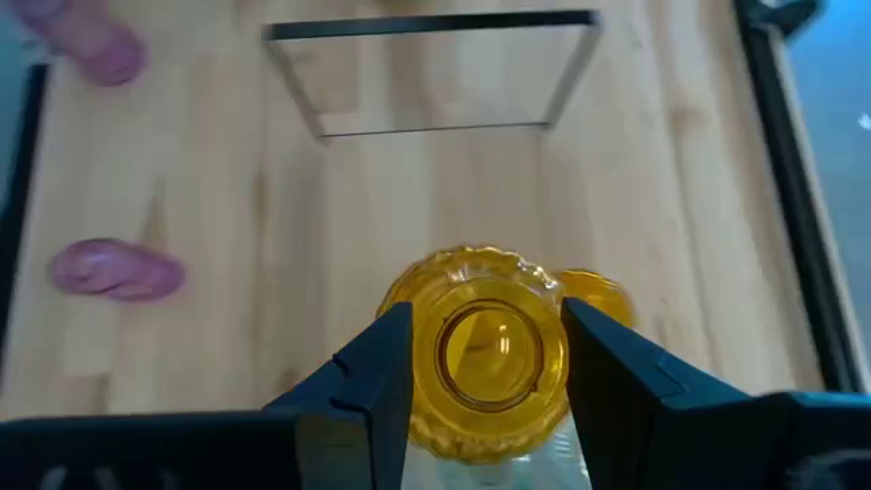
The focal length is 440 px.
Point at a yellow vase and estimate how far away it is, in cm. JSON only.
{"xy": [491, 355], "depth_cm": 10.0}
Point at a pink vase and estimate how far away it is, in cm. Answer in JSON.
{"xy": [74, 25], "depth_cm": 39.3}
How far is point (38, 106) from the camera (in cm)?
44.4
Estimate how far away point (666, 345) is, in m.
0.397
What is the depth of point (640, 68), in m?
0.461
